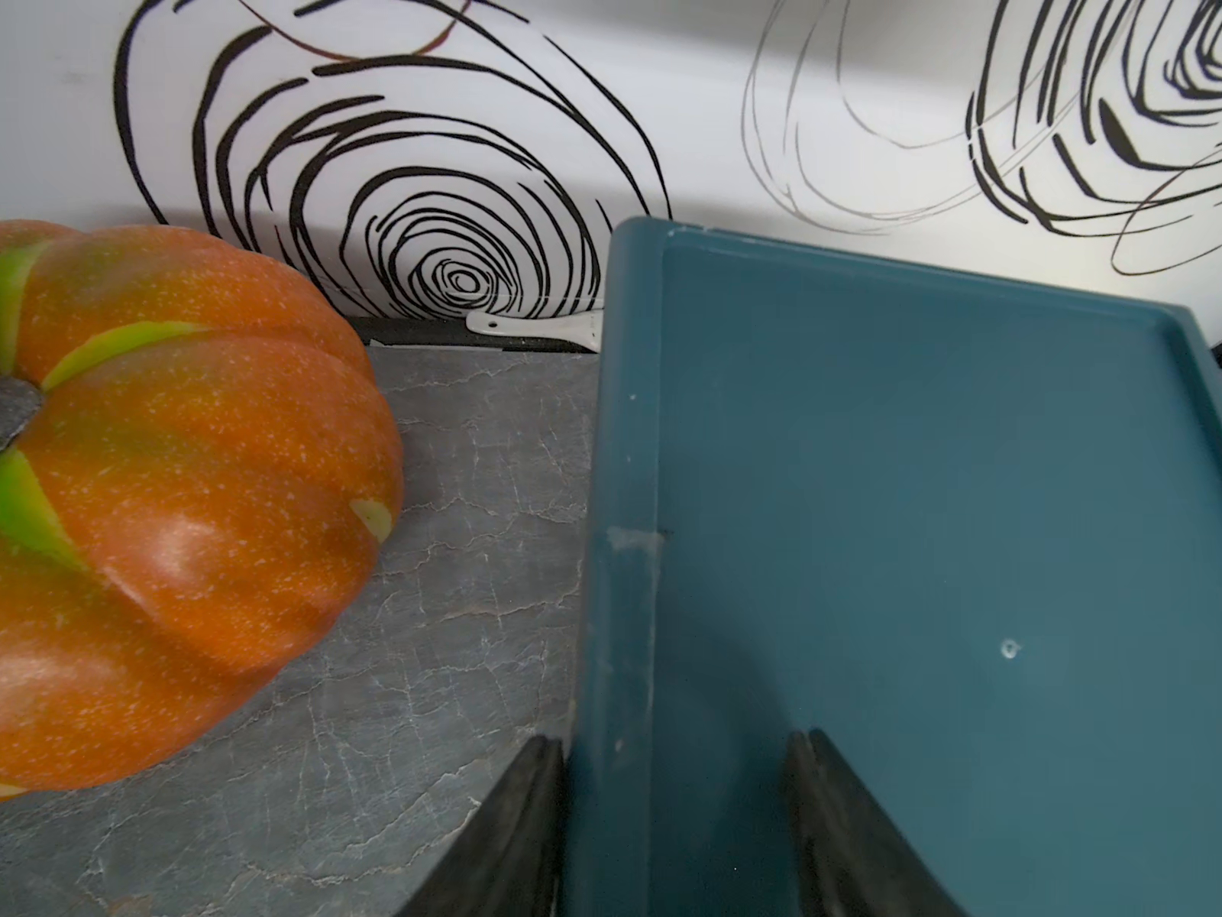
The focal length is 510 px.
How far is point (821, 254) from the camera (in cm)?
14.7
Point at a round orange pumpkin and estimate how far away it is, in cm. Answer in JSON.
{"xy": [161, 542], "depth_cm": 17.2}
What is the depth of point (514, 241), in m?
0.349
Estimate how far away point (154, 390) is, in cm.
18.2
